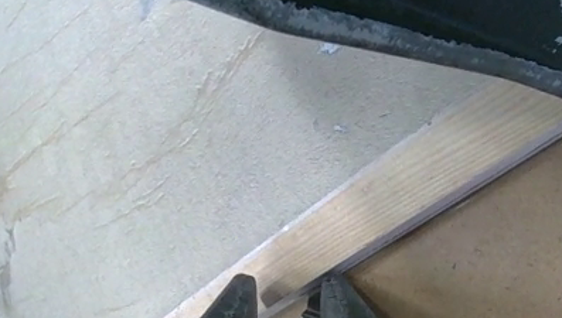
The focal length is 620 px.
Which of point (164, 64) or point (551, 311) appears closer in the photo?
point (551, 311)

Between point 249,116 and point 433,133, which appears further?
point 249,116

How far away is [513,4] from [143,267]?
16.7cm

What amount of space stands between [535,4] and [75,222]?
8.21 inches

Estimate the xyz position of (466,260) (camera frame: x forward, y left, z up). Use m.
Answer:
(0.133, -0.041, -0.023)

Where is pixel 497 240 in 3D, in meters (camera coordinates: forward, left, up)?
(0.128, -0.046, -0.018)

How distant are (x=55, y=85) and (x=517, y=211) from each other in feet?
0.665

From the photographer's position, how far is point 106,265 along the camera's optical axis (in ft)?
0.773

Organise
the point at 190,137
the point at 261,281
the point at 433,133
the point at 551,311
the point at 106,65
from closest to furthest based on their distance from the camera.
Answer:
the point at 551,311 < the point at 433,133 < the point at 261,281 < the point at 190,137 < the point at 106,65

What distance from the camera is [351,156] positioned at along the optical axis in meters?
0.161

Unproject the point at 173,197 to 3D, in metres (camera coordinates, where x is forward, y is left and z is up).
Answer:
(0.209, 0.036, -0.013)

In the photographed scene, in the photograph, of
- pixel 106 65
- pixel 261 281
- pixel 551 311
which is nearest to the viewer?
pixel 551 311

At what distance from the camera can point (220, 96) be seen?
195 millimetres

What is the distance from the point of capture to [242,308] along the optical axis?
0.116 meters

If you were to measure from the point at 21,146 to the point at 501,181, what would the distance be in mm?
225

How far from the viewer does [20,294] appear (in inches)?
11.13

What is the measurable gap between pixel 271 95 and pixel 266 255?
0.151 feet

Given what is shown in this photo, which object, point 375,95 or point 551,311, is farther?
point 375,95

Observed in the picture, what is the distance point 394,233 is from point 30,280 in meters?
0.194

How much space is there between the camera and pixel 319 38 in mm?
78

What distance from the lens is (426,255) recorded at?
5.56 inches

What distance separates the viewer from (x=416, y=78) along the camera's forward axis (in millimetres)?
149

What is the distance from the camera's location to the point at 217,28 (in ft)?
0.647
